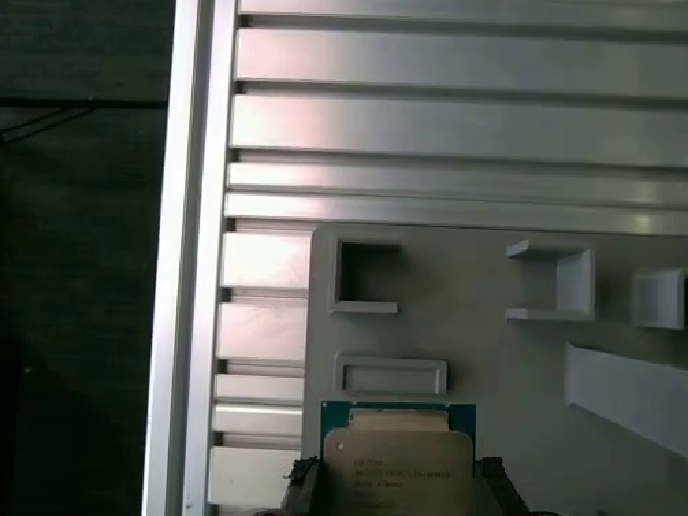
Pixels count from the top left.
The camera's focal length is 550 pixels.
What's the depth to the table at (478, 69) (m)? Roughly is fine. 0.31 m.
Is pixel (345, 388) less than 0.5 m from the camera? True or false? True.
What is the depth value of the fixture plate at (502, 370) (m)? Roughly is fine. 0.29 m.
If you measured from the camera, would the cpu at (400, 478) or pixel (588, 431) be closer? The cpu at (400, 478).
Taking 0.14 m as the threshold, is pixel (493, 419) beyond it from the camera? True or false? True.
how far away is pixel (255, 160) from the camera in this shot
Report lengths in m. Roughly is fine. 0.31 m.
